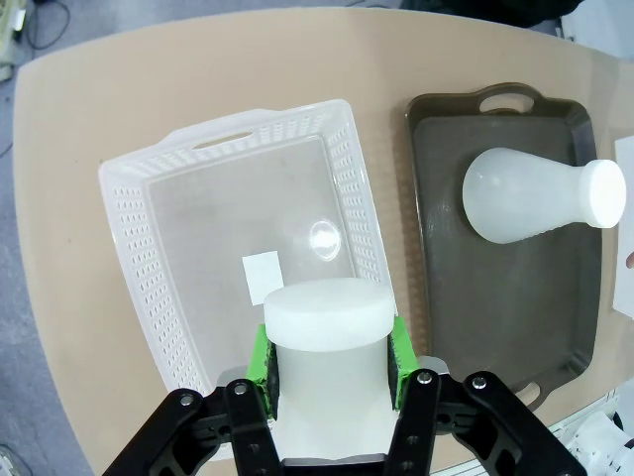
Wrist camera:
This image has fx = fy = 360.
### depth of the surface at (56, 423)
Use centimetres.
112.1

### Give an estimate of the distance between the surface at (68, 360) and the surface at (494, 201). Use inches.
19.5

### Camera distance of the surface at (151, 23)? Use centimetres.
103.7

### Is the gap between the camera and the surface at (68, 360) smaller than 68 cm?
yes

